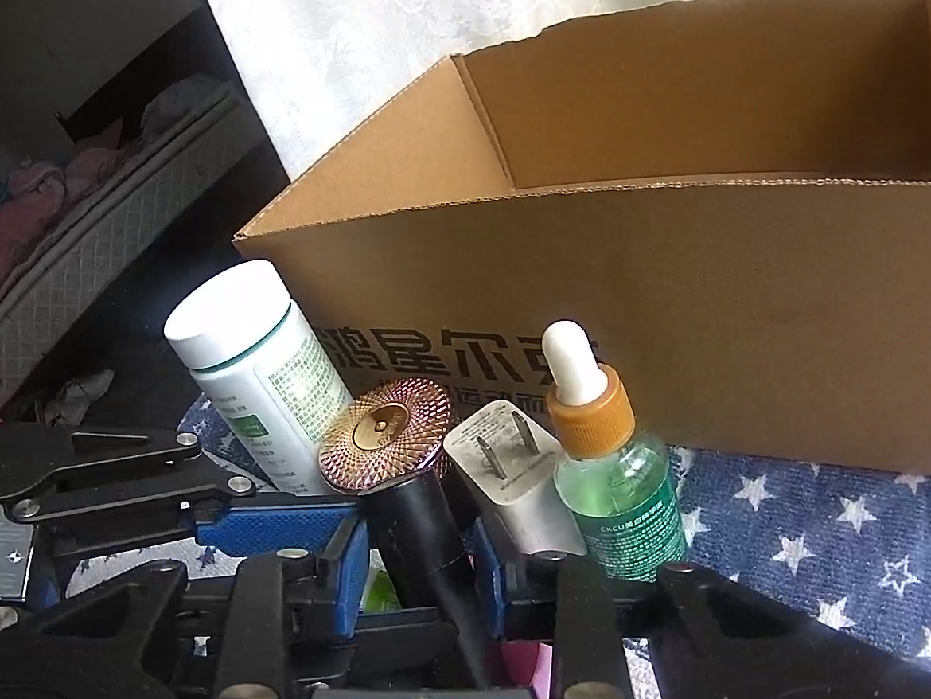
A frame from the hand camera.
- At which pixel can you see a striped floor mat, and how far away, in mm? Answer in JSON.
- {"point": null, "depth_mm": null}
- Point to the open cardboard box, then give the depth in mm. Answer in JSON.
- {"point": [785, 337], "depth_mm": 141}
- Locate a green dropper bottle and estimate the distance from the camera (mm). Answer in JSON.
- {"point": [618, 464], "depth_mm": 144}
- At which pixel can you see the white plug adapter, and how far away, in mm? Answer in JSON.
- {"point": [507, 472], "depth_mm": 174}
- Point to a rose-gold round lid. Answer in JSON.
- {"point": [387, 428]}
